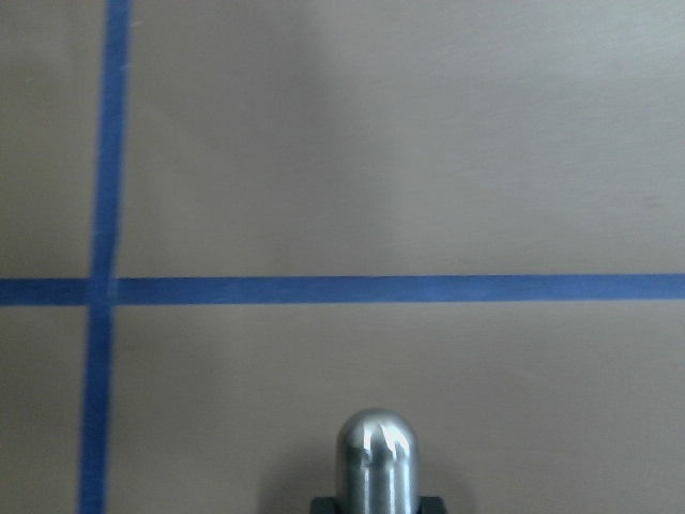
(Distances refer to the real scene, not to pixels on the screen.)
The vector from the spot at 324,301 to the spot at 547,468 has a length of 10.0 cm.
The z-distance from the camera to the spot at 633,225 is 18.8 cm.
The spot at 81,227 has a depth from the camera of 18.0 cm.
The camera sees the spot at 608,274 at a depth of 18.6 cm.
